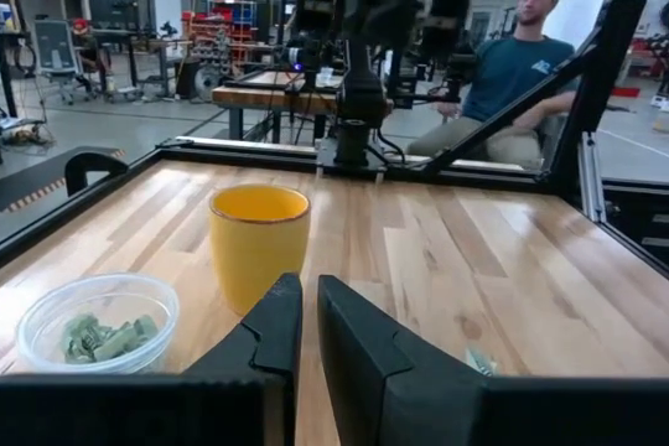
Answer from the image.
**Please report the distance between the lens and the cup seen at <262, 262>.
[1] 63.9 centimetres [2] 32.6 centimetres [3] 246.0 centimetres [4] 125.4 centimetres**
[2] 32.6 centimetres

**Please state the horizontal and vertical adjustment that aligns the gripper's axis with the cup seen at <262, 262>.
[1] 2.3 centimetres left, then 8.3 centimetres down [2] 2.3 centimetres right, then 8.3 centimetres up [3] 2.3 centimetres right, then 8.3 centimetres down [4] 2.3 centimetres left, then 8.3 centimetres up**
[1] 2.3 centimetres left, then 8.3 centimetres down

